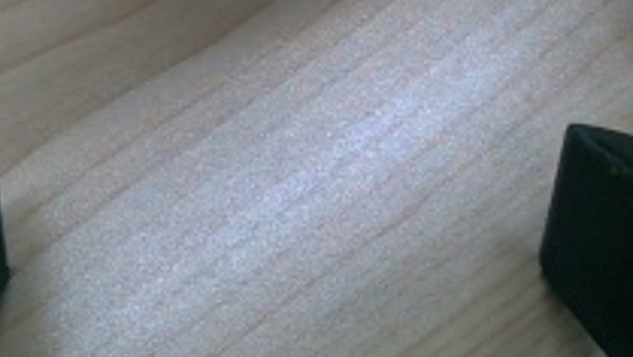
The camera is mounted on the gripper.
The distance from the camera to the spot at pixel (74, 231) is 10.0 centimeters.
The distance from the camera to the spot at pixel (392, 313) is 10.2 centimeters.
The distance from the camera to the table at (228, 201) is 10.5 centimeters.
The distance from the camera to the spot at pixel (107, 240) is 10.0 centimeters.
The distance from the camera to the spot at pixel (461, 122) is 11.6 centimeters.
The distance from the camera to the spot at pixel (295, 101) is 11.4 centimeters.
